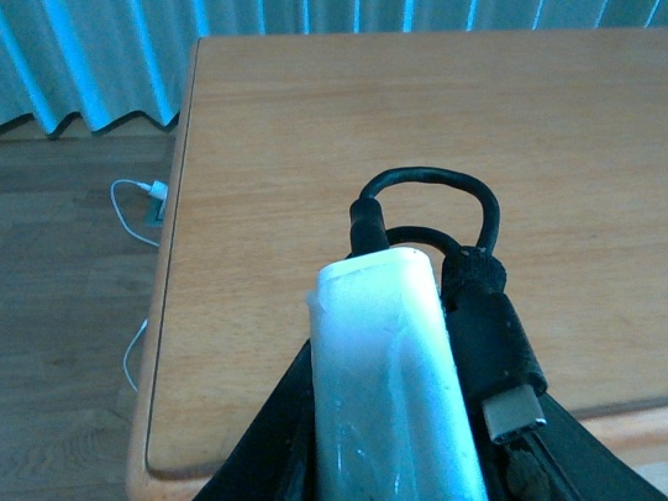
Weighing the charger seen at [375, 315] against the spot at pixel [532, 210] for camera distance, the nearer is the charger seen at [375, 315].
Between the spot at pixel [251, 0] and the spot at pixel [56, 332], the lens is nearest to the spot at pixel [56, 332].
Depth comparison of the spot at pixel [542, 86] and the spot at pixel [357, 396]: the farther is the spot at pixel [542, 86].
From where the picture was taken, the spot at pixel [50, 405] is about 0.734 metres away.
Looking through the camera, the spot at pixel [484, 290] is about 0.085 metres away.
